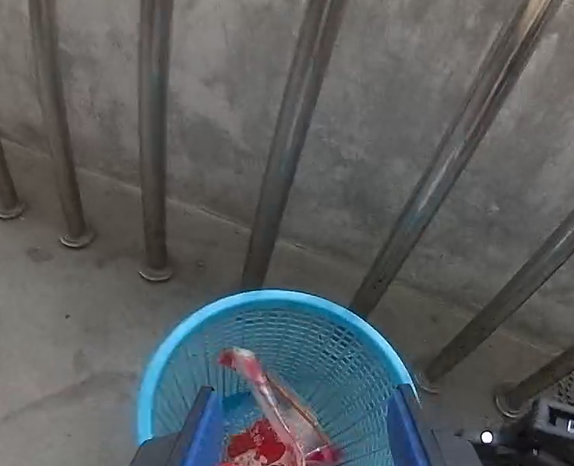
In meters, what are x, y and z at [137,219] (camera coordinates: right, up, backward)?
(-0.238, 0.025, -0.739)

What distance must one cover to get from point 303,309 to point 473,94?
0.246 m

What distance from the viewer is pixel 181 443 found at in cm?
9.3

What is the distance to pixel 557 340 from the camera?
709 millimetres

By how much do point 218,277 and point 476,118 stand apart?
45.0cm

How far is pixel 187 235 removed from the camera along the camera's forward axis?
73.7cm

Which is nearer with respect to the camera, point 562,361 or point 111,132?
point 562,361

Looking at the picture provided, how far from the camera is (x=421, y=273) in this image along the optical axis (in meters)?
0.711

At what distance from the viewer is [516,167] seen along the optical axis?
535 mm

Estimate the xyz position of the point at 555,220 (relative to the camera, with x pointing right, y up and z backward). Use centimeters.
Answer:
(35.5, 2.3, -56.5)

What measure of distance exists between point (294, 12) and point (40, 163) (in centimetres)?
54.3

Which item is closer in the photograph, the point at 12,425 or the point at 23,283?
the point at 12,425

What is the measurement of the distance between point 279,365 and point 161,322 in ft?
0.676

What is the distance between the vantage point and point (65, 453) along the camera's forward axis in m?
0.499

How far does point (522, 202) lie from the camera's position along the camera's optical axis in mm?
565

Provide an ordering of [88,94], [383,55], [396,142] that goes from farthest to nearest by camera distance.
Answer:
[88,94]
[396,142]
[383,55]

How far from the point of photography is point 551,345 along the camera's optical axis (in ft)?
2.374

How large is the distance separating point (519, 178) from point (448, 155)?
203 mm

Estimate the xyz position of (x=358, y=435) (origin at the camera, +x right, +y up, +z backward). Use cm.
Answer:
(8.0, -22.5, -49.9)

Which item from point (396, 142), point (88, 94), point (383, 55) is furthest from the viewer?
point (88, 94)

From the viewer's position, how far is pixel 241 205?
0.739 meters

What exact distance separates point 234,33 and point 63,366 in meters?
0.476

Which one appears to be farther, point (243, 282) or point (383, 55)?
point (243, 282)
